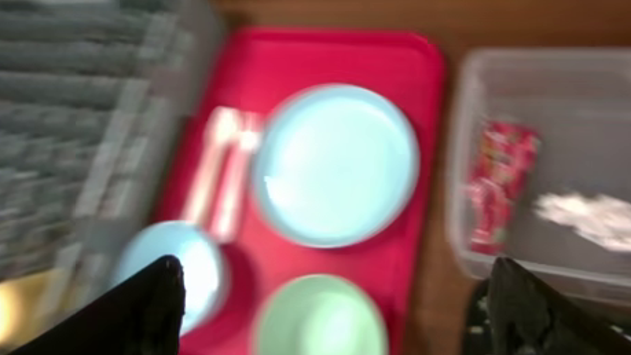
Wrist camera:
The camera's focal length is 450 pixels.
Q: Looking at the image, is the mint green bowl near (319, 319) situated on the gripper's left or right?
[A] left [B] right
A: A
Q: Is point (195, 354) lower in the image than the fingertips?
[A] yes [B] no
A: A
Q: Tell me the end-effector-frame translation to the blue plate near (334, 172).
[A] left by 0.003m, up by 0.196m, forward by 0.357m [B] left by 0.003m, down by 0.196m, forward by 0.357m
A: B
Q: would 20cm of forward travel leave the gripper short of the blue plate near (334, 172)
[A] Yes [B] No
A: A
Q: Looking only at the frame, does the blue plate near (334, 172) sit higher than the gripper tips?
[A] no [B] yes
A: B
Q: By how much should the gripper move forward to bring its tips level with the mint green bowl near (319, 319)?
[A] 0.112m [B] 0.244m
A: B
